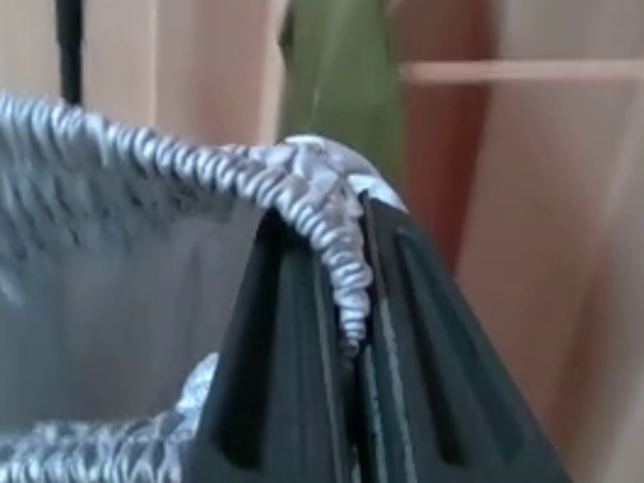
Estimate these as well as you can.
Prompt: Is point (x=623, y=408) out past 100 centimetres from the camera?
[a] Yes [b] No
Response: b

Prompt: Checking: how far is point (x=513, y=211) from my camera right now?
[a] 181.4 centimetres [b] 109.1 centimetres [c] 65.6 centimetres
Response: c

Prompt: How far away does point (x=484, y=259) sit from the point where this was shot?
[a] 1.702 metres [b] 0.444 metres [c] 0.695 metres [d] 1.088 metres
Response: c

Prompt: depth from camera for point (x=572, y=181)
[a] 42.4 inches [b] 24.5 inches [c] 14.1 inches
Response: b

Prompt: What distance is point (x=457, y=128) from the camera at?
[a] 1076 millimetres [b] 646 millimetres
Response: b

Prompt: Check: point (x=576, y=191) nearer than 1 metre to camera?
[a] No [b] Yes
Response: b

